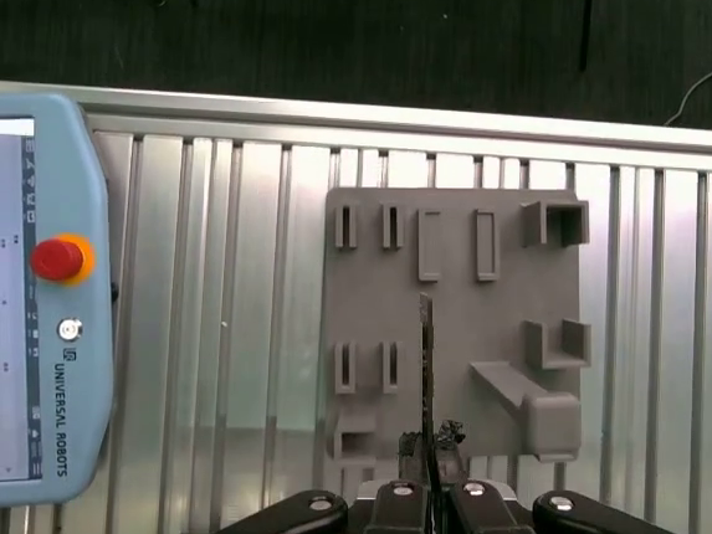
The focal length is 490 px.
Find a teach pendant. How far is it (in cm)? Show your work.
Pixel: (44, 317)
Edges: (57, 95), (57, 502)
Size in pixels = 502 - 95 = 407 px
Physical size ≈ 29.0 cm
Distance from the camera = focal length × physical size / size in pixels = 490 × 29.0 / 407 = 34.9 cm
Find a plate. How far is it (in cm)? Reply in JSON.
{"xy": [454, 317], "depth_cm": 39.8}
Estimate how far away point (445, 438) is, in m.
0.15
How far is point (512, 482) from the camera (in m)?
0.40
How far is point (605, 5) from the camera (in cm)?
128.5
